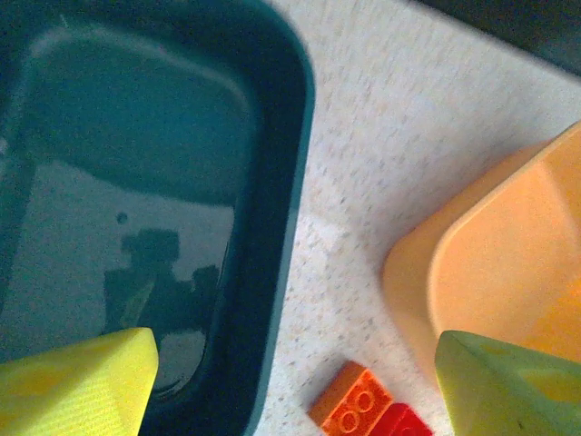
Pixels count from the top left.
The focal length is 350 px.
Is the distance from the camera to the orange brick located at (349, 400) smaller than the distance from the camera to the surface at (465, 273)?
Yes
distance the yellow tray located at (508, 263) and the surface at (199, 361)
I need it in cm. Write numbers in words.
Twenty-seven centimetres
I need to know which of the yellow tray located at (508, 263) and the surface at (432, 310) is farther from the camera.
The yellow tray located at (508, 263)
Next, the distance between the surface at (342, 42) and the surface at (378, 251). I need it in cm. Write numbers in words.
Sixteen centimetres
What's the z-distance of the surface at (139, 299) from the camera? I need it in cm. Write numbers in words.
Twenty centimetres
